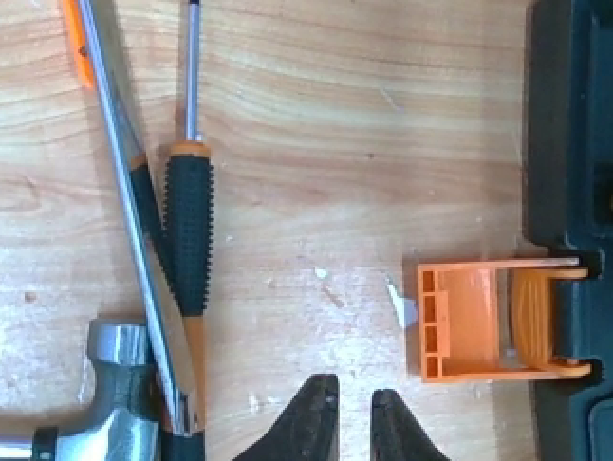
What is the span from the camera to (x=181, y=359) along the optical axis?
0.191 metres

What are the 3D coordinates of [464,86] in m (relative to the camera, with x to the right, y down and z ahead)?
(0.048, -0.044, 0.229)

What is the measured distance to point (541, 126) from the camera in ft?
0.710

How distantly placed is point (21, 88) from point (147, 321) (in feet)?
0.227

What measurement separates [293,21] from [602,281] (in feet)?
0.375

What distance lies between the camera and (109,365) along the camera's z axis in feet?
0.619

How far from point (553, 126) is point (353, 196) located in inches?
2.37

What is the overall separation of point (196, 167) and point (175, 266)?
2.6 centimetres

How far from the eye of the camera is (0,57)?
0.200m

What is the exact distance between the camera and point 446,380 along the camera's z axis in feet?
0.705

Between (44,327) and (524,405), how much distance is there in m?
0.147

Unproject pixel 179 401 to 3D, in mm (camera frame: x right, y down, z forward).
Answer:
(-32, 44, 189)

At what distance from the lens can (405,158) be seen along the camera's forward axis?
0.735 feet

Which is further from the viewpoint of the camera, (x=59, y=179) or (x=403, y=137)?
(x=403, y=137)

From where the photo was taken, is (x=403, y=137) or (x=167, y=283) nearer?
(x=167, y=283)

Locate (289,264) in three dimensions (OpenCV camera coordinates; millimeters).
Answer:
(-5, 10, 215)

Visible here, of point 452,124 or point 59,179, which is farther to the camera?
point 452,124

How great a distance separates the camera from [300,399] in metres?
0.131

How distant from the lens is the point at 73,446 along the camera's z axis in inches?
7.30

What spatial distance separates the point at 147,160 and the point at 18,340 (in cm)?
5.9

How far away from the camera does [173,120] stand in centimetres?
20.9
